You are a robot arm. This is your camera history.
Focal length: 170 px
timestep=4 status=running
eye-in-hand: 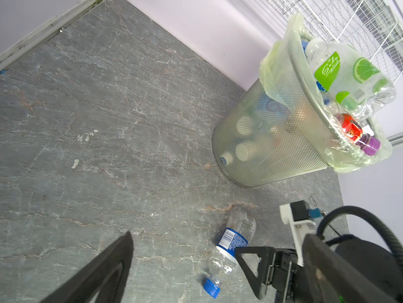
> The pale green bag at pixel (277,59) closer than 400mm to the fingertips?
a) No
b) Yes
b
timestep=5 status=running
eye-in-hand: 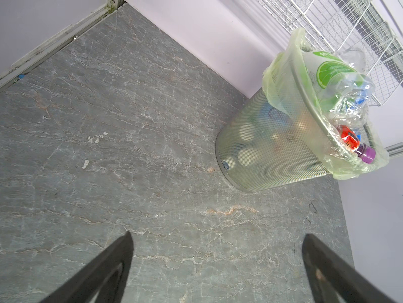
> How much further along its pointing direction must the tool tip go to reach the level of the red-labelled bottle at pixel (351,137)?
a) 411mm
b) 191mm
b
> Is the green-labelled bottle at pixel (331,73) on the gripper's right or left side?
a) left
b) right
b
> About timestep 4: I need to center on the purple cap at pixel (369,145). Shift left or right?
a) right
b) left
a
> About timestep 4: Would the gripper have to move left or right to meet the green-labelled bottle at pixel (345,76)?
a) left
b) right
b
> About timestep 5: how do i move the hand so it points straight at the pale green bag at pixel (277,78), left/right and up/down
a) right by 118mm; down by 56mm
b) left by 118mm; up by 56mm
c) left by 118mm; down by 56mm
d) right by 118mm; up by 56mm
d
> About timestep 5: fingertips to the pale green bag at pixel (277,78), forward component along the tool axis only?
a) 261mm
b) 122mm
a
